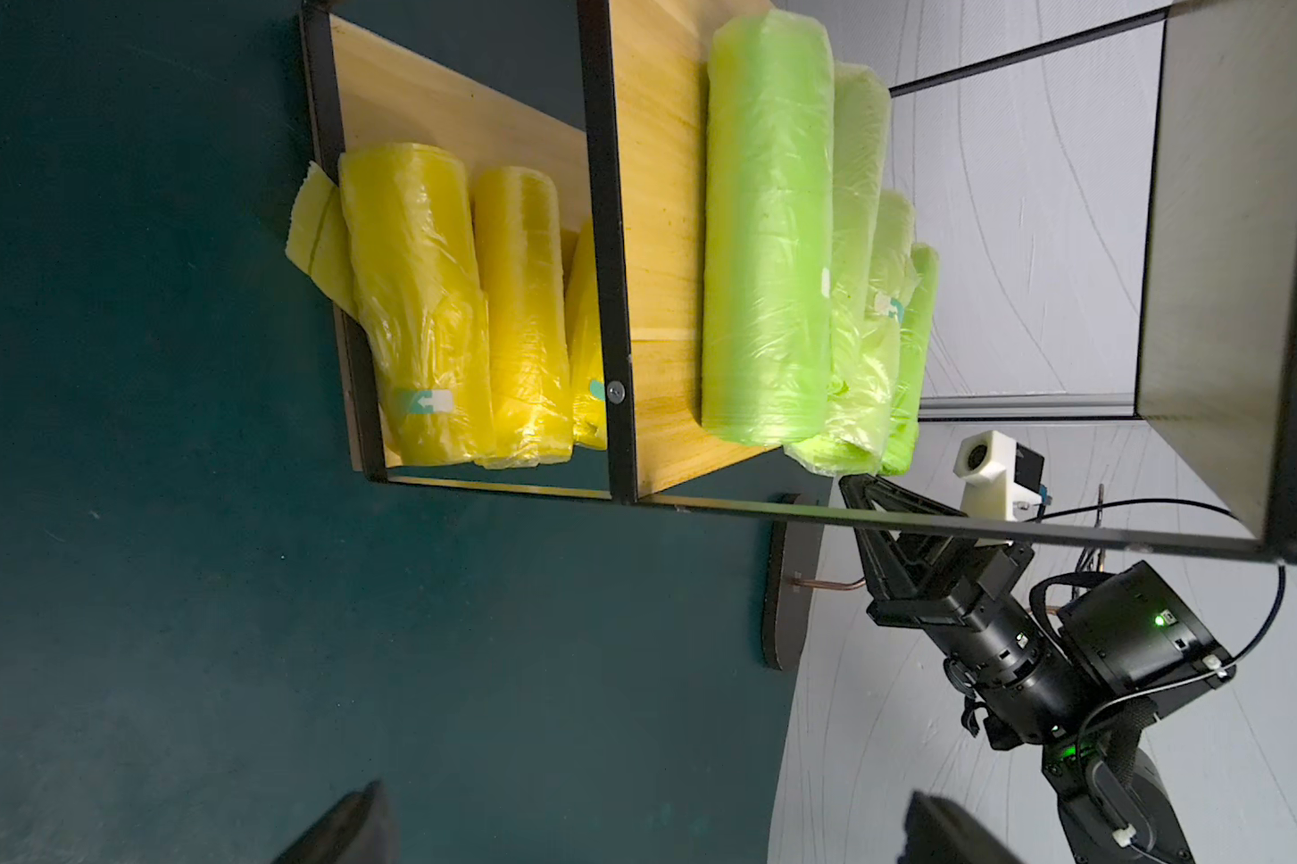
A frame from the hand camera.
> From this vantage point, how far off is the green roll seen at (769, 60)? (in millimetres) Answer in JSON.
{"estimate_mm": 201}
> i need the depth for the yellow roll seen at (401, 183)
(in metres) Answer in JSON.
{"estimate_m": 0.247}
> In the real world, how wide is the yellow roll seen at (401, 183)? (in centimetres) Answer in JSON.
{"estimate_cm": 5.3}
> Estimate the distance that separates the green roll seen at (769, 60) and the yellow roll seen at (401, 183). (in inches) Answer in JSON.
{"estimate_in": 5.9}
